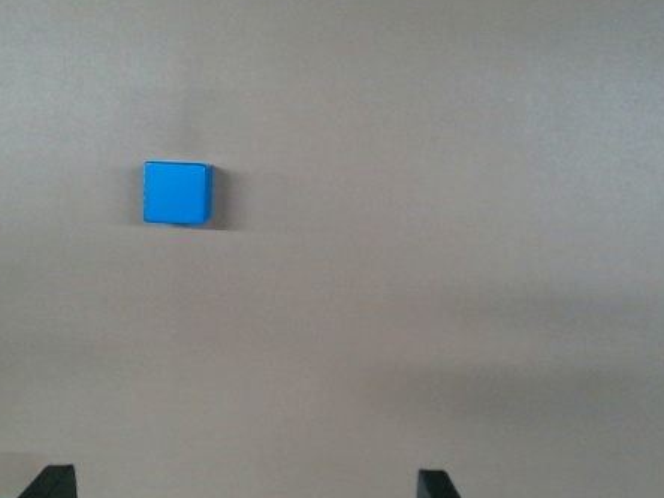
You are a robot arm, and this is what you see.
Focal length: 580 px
depth from camera for pixel (53,477)
5.2 inches
depth from camera for pixel (38,204)
19.7 inches
depth from camera for pixel (130,35)
19.1 inches
depth from camera for pixel (612,5)
19.8 inches
depth from camera for pixel (618,426)
21.8 inches
depth from camera for pixel (8,103)
19.2 inches
